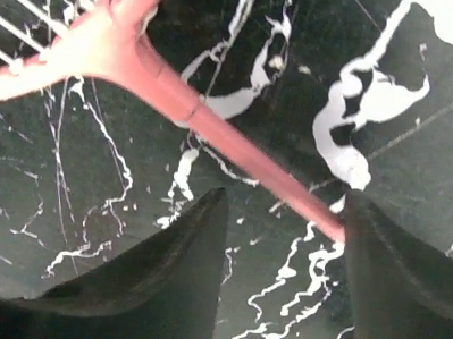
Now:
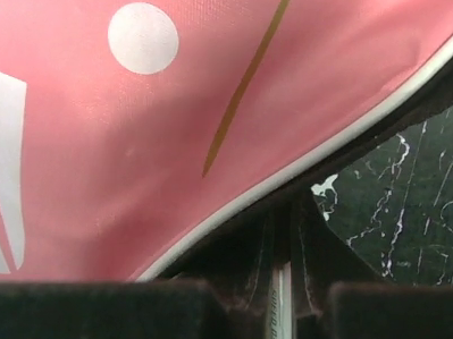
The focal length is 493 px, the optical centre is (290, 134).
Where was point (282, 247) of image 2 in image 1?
on the gripper
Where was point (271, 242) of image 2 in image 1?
on the gripper
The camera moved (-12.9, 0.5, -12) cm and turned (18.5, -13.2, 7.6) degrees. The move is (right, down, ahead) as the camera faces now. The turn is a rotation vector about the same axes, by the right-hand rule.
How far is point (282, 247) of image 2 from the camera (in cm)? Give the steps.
Same point in image 1: it moves with the camera, so can't triangulate
Estimated depth: about 9.7 cm
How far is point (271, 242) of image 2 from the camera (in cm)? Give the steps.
Same point in image 1: it moves with the camera, so can't triangulate
Estimated depth: about 10.0 cm
